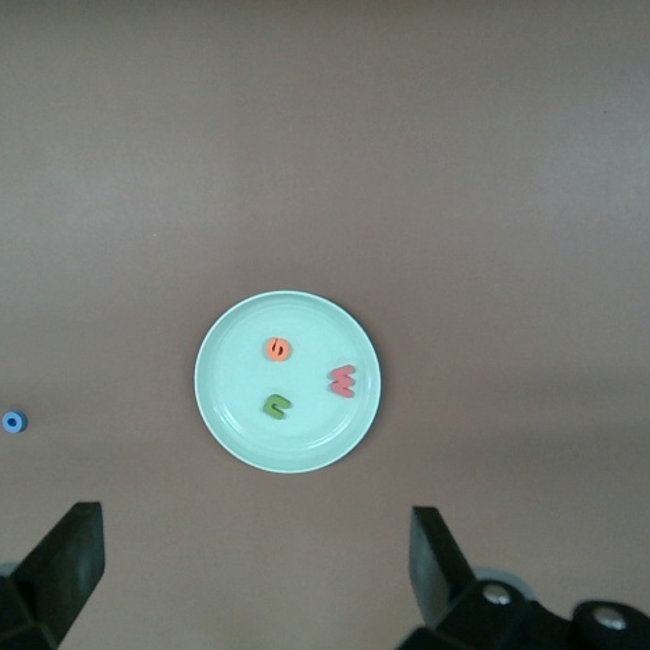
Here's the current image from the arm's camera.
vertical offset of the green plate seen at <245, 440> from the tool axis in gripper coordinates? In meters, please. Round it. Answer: Down by 0.11 metres
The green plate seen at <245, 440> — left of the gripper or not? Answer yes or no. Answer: Yes
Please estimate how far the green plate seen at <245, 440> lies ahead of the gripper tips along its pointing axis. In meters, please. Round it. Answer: Around 0.41 metres
